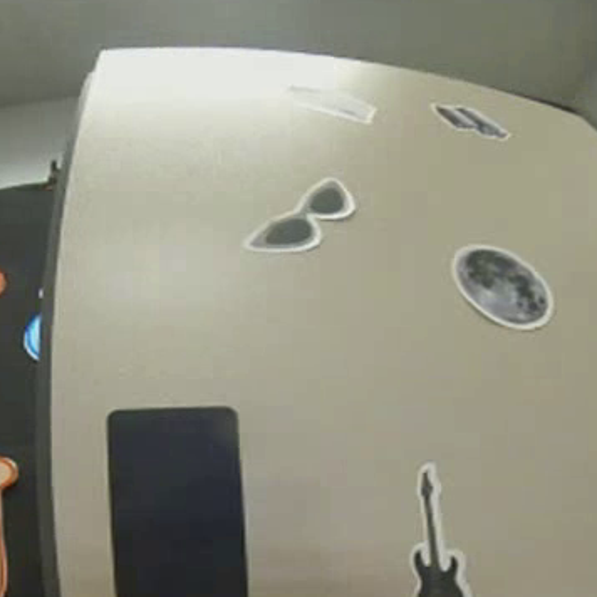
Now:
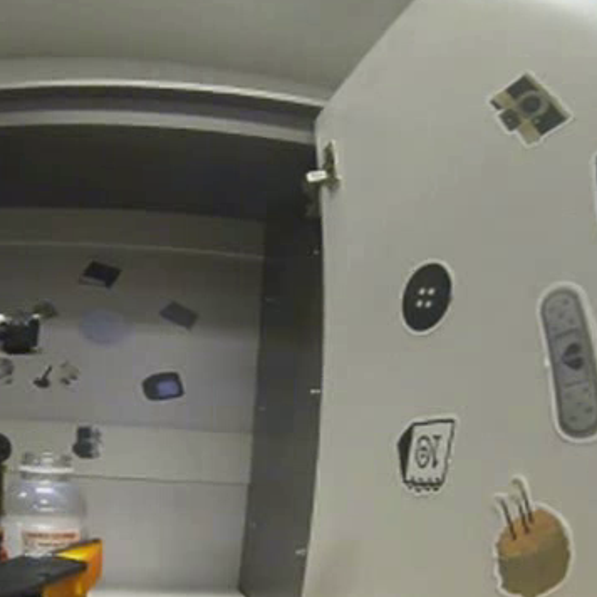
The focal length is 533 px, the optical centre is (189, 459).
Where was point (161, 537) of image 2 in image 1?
hidden
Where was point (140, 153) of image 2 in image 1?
hidden
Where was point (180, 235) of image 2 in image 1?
hidden
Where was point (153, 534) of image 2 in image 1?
hidden
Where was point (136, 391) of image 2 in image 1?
hidden
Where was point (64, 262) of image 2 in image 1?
hidden
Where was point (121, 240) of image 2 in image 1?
hidden
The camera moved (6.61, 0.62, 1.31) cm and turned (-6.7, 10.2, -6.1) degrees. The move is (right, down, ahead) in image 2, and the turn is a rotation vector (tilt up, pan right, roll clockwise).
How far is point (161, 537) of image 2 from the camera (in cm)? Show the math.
Match in image 1: hidden, so can't triangulate
Estimated depth ≈ 56.5 cm
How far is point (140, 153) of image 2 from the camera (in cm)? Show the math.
Match in image 1: hidden, so can't triangulate
Estimated depth ≈ 40.9 cm
